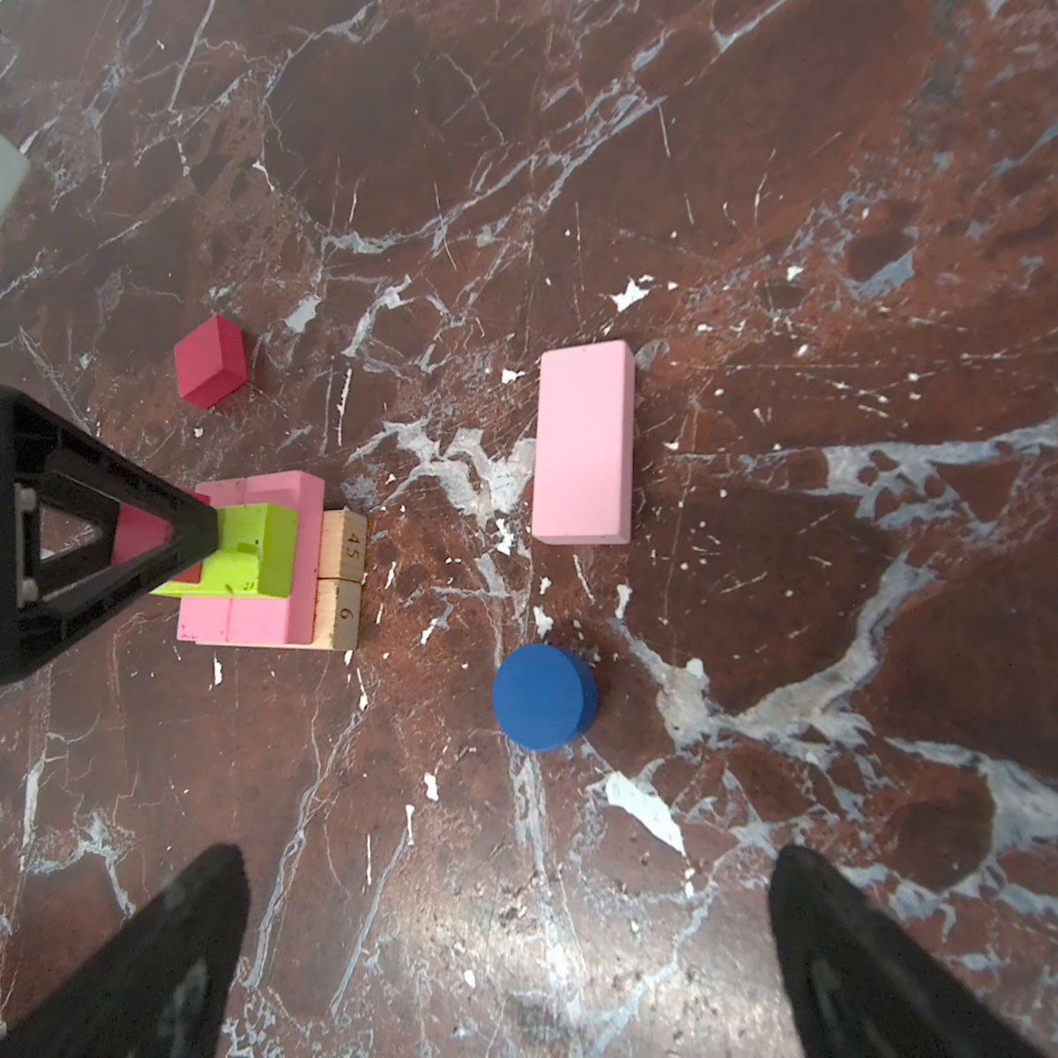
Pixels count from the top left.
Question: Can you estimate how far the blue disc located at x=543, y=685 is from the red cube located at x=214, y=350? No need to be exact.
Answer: 22 cm

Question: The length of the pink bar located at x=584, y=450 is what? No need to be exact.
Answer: 6 cm

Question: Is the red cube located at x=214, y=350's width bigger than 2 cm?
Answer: Yes

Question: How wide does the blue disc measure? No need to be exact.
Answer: 3 cm

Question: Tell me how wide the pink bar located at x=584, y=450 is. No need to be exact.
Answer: 3 cm

